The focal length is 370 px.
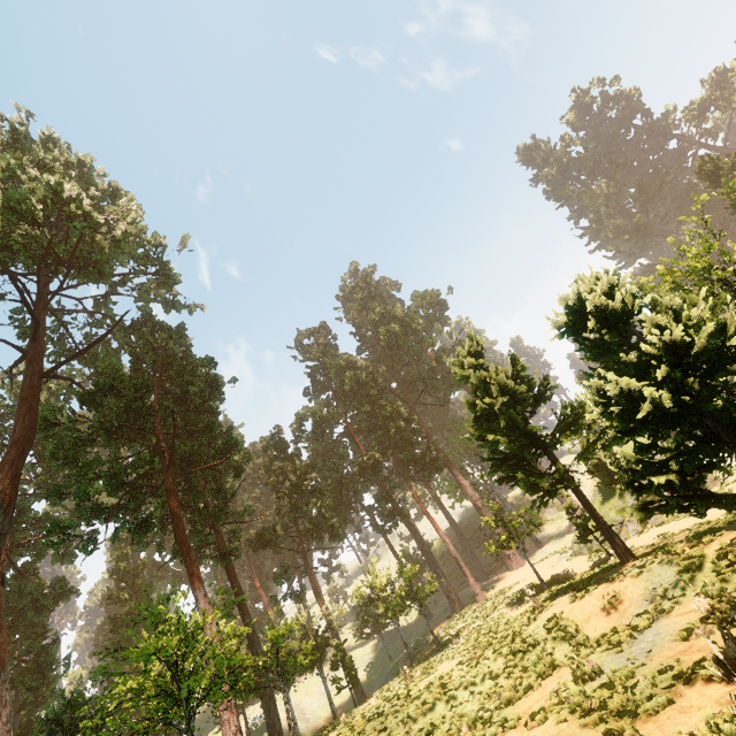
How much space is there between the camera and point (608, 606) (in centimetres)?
1088

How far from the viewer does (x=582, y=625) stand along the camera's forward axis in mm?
11016

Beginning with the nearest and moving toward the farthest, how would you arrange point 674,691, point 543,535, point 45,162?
point 674,691 → point 45,162 → point 543,535

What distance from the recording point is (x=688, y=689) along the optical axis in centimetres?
605

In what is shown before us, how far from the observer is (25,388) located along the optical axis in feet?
75.3

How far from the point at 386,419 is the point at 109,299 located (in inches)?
1150

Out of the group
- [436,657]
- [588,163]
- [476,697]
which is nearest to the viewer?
[476,697]

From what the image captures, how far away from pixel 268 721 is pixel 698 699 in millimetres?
24405

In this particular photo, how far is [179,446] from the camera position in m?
25.5

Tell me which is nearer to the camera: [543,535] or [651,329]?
[651,329]

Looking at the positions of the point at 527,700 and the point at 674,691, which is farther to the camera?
the point at 527,700

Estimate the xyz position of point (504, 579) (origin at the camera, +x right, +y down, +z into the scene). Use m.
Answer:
(12.13, 18.78, 32.75)

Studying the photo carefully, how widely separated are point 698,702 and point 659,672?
1.43m

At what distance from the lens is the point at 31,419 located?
21.9 meters

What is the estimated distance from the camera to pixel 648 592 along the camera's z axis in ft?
33.8

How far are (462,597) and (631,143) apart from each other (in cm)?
8701

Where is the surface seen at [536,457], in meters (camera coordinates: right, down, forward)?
(7.61, 4.03, 16.62)

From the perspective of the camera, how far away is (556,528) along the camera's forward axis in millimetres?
52500

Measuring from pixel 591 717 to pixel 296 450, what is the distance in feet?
113

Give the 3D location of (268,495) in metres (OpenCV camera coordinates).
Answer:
(-14.10, 18.01, 52.16)

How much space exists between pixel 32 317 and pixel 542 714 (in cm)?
3175

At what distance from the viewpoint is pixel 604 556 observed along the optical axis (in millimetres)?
23328

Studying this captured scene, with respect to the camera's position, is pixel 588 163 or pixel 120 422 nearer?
pixel 120 422
